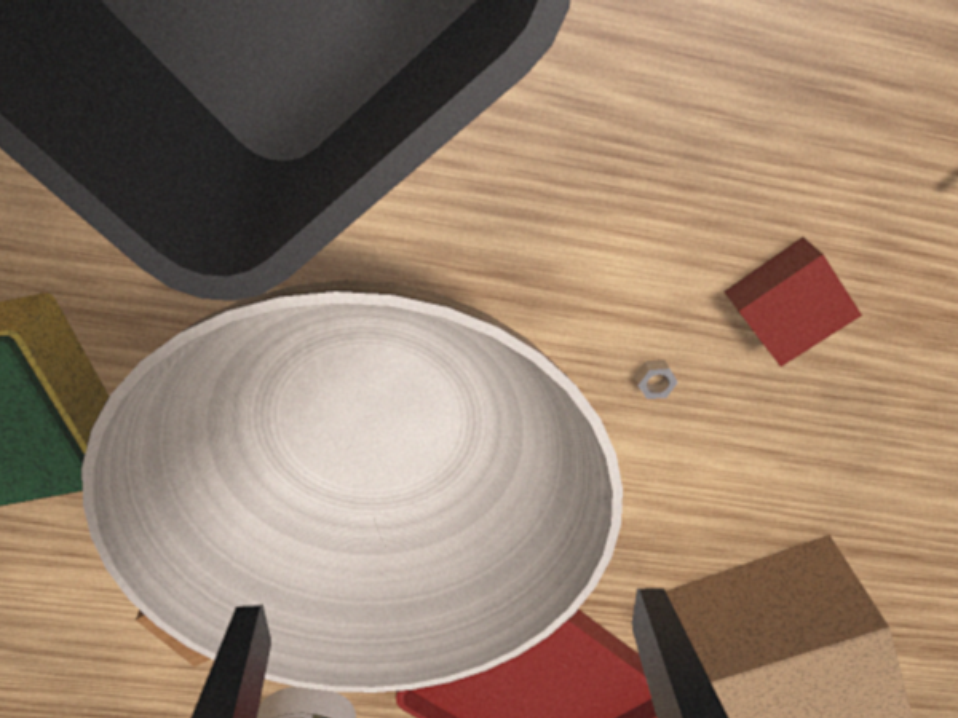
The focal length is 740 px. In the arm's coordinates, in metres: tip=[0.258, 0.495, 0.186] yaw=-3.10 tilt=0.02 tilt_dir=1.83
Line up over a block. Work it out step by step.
Block: pixel (794, 302)
Where the gripper would land: (437, 303)
Offset right in the image ≈ 0.119 m
Offset up in the image ≈ -0.015 m
Image right, in the arm's axes = (cos(yaw), sin(yaw)) = (cos(-3.10), sin(-3.10)) = (-0.999, -0.042)
Image up, in the arm's axes = (-sin(yaw), cos(yaw)) = (0.042, -0.999)
Move = offset right × image right + offset up × image up = 0.119 × (-0.999, -0.042) + (-0.015) × (0.042, -0.999) = (-0.120, 0.010) m
New position = tip + move = (0.258, 0.495) + (-0.120, 0.010) = (0.138, 0.505) m
Length of the move = √((-0.120)² + 0.010²) = 0.120 m
Lined up before the move (within 0.02 m)? 0.120 ≥ 0.02, so no
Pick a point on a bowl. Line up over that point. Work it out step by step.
Bowl: pixel (355, 485)
Where the gripper would land: (437, 303)
Offset right in the image ≈ -0.036 m
Offset up in the image ≈ -0.098 m
Image right, in the arm's axes = (cos(yaw), sin(yaw)) = (cos(-3.10), sin(-3.10)) = (-0.999, -0.042)
Image up, in the arm's axes = (-sin(yaw), cos(yaw)) = (0.042, -0.999)
Move = offset right × image right + offset up × image up = -0.036 × (-0.999, -0.042) + (-0.098) × (0.042, -0.999) = (0.032, 0.099) m
New position = tip + move = (0.258, 0.495) + (0.032, 0.099) = (0.290, 0.594) m
Length of the move = √(0.032² + 0.099²) = 0.104 m
Lined up before the move (within 0.02 m)? 0.104 ≥ 0.02, so no
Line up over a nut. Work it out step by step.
Nut: pixel (660, 386)
Where the gripper would land: (437, 303)
Offset right in the image ≈ 0.083 m
Offset up in the image ≈ -0.055 m
Image right, in the arm's axes = (cos(yaw), sin(yaw)) = (cos(-3.10), sin(-3.10)) = (-0.999, -0.042)
Image up, in the arm's axes = (-sin(yaw), cos(yaw)) = (0.042, -0.999)
Move = offset right × image right + offset up × image up = 0.083 × (-0.999, -0.042) + (-0.055) × (0.042, -0.999) = (-0.085, 0.051) m
New position = tip + move = (0.258, 0.495) + (-0.085, 0.051) = (0.173, 0.546) m
Length of the move = √((-0.085)² + 0.051²) = 0.099 m
Lined up before the move (within 0.02 m)? 0.099 ≥ 0.02, so no
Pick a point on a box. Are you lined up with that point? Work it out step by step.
Box: pixel (802, 661)
Where the gripper would land: (437, 303)
Offset right in the image ≈ 0.141 m
Offset up in the image ≈ -0.158 m
Image right, in the arm's axes = (cos(yaw), sin(yaw)) = (cos(-3.10), sin(-3.10)) = (-0.999, -0.042)
Image up, in the arm's axes = (-sin(yaw), cos(yaw)) = (0.042, -0.999)
Move = offset right × image right + offset up × image up = 0.141 × (-0.999, -0.042) + (-0.158) × (0.042, -0.999) = (-0.147, 0.152) m
New position = tip + move = (0.258, 0.495) + (-0.147, 0.152) = (0.111, 0.647) m
Length of the move = √((-0.147)² + 0.152²) = 0.211 m
Lined up (within 0.02 m)? 0.211 ≥ 0.02, so no
